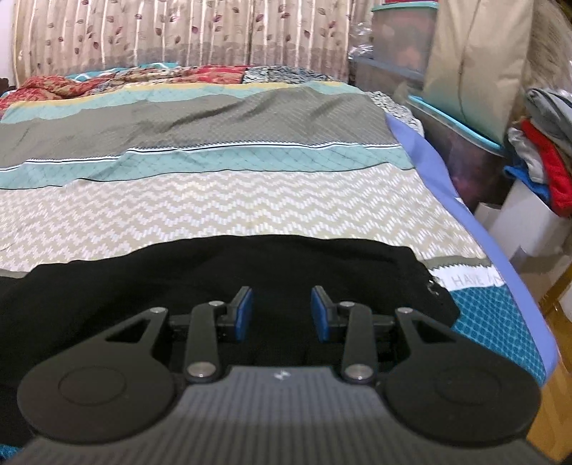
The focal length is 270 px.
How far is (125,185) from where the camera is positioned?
474mm

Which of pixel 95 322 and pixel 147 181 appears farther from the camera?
pixel 147 181

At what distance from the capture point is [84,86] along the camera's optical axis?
828 mm

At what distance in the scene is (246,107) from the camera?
0.661m

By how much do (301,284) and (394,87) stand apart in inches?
40.95

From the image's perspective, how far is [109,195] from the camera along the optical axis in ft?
1.455

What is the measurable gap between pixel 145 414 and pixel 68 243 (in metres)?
0.430

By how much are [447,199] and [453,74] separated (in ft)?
1.486

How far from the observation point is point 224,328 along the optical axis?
0.285 feet

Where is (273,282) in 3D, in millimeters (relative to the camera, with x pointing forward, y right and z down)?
(292, -10, 59)

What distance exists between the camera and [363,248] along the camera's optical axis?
1.073ft

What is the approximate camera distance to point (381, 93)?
0.751 metres

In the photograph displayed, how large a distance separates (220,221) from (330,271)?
0.181 m

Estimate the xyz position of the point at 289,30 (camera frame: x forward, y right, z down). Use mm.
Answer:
(1080, 32, -1008)

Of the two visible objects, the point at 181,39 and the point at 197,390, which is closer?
the point at 197,390

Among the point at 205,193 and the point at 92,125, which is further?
the point at 92,125

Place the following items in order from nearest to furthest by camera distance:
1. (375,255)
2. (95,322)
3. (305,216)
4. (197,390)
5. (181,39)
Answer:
(197,390) → (95,322) → (375,255) → (305,216) → (181,39)

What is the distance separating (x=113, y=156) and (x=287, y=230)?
486mm

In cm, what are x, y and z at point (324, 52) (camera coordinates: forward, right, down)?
(118.7, 22.0, -94.1)

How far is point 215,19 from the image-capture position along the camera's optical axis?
978mm

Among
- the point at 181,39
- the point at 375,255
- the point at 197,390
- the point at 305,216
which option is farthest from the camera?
the point at 181,39

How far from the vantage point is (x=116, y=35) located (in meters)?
0.884

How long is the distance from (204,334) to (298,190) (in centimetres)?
42.0
